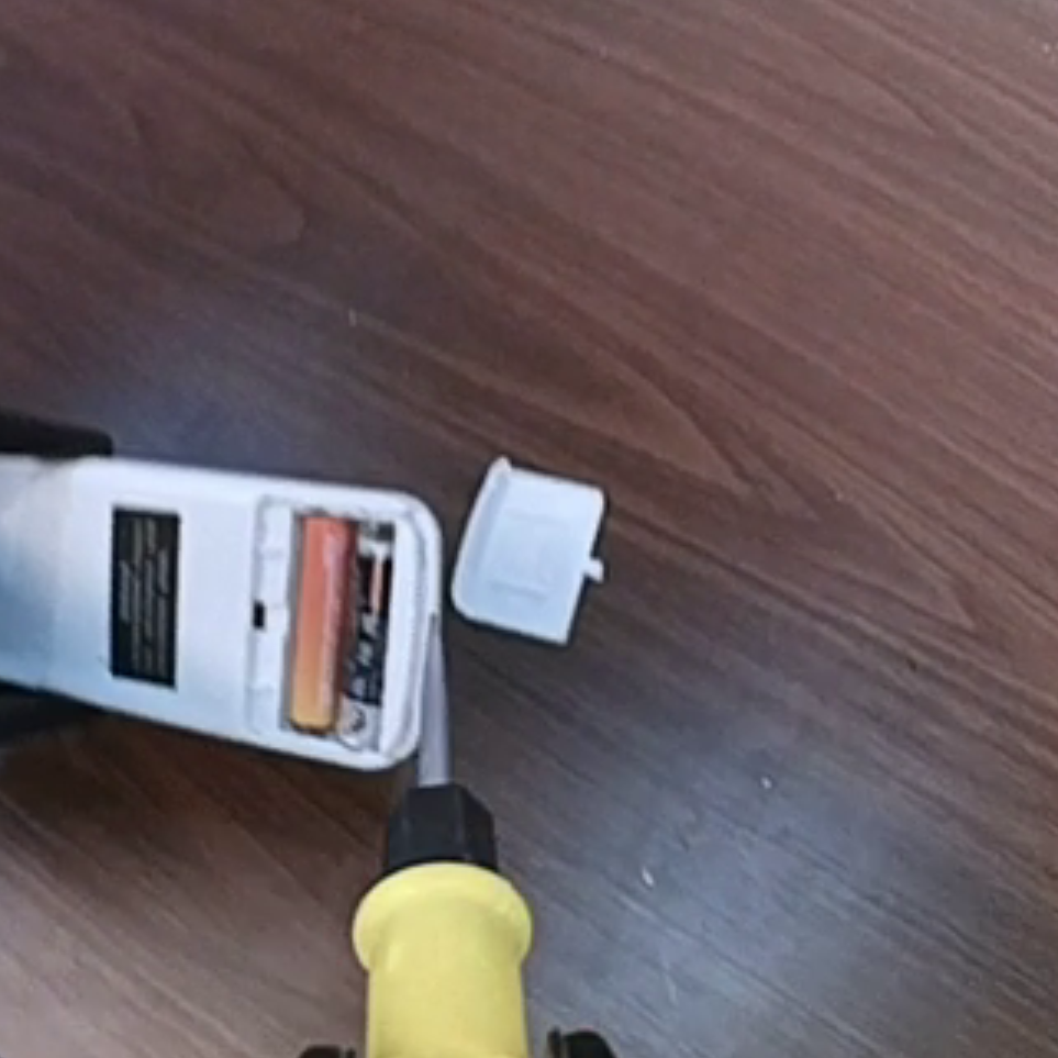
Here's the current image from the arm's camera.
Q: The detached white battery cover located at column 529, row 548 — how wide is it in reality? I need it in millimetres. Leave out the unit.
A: 42
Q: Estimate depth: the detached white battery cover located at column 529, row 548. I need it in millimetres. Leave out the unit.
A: 328
